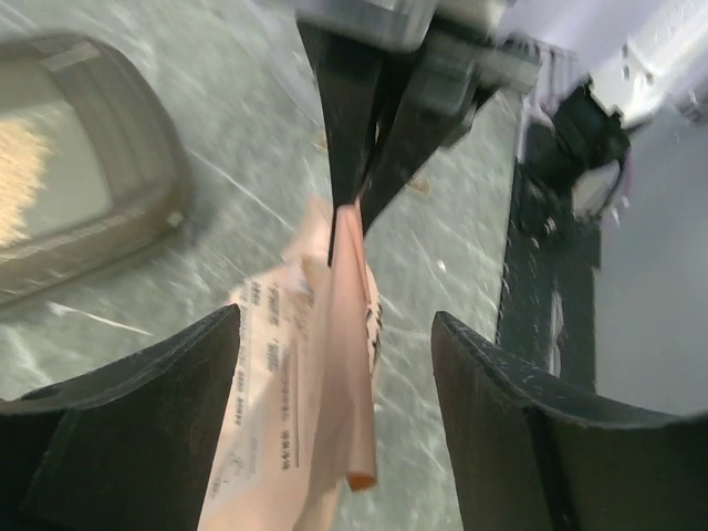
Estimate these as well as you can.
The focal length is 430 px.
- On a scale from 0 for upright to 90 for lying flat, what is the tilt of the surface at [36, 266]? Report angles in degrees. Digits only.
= 28
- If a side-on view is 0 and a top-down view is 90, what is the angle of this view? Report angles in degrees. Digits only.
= 62
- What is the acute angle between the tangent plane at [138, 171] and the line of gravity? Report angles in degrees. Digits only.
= 83
